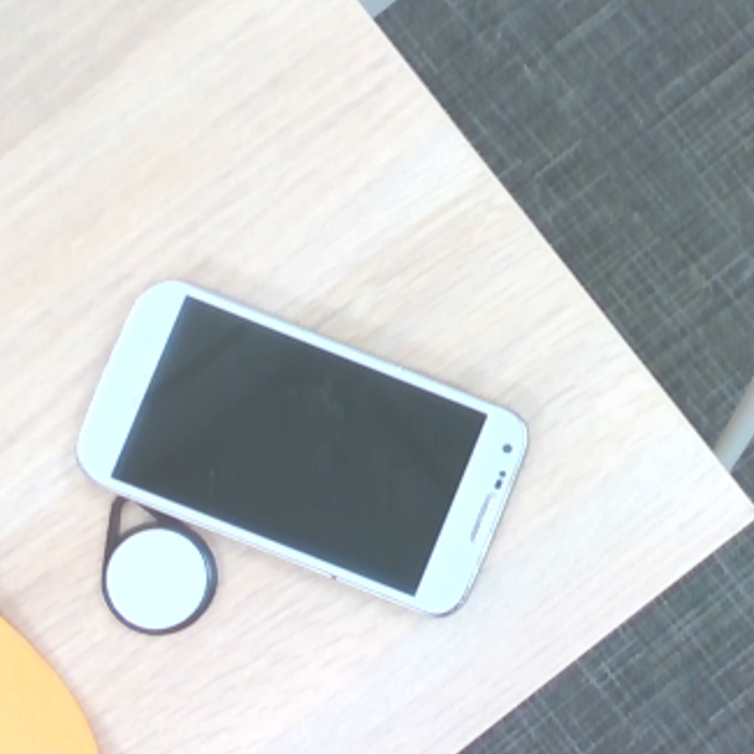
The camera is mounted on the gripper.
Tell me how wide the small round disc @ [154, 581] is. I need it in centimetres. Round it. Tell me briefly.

The estimated width of the small round disc @ [154, 581] is 4 cm.

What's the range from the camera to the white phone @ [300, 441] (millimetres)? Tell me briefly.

Measured from the camera, the white phone @ [300, 441] is 422 mm away.

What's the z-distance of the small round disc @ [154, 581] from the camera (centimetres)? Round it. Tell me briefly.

The camera sees the small round disc @ [154, 581] at a depth of 43 cm.

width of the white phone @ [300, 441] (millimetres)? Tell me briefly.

The true width of the white phone @ [300, 441] is 66 mm.

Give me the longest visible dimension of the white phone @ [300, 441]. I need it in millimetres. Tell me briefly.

The object referred to as the white phone @ [300, 441] is roughly 127 mm long.

